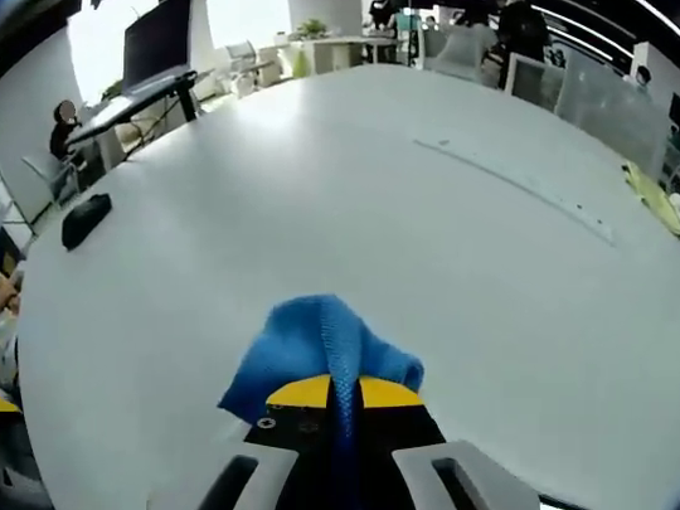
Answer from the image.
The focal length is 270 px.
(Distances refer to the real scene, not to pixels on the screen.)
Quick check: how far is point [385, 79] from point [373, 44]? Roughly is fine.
3315 millimetres
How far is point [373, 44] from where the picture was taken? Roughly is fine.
2798 millimetres
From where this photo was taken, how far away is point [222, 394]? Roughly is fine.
127 millimetres
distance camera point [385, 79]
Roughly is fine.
580 millimetres
